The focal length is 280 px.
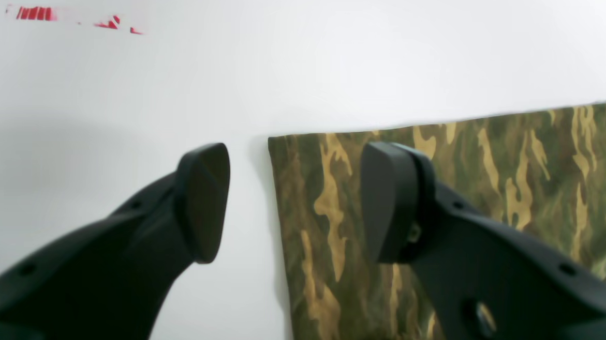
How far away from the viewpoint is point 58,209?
0.168 meters

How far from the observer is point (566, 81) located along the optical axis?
0.248 meters

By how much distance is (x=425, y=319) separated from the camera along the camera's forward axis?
8.22 inches

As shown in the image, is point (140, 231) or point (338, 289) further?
point (338, 289)

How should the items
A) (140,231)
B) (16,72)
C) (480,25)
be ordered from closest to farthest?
1. (140,231)
2. (16,72)
3. (480,25)

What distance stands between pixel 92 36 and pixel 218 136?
9.5 centimetres

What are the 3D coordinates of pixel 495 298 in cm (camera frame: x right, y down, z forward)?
(4.3, 2.8, 6.1)

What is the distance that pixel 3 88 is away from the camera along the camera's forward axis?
16.3cm

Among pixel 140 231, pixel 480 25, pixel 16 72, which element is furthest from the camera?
pixel 480 25

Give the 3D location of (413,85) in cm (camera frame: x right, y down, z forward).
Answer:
(8.2, -6.3, 21.2)

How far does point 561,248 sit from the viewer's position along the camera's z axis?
242 millimetres

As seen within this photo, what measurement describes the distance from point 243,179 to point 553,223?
0.874 ft

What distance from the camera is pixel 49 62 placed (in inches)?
6.61

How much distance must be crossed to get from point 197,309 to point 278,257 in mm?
62

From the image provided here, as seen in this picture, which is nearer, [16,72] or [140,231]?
[140,231]

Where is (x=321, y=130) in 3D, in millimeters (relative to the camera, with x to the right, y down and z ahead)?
(13, -27, 197)

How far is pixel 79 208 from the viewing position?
17.0 centimetres

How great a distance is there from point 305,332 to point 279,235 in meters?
0.071

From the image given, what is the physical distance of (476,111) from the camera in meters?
0.225

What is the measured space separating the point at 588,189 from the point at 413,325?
0.211 m

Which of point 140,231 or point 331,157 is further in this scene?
point 331,157

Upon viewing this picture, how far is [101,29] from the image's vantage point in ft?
0.569

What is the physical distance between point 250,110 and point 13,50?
142mm
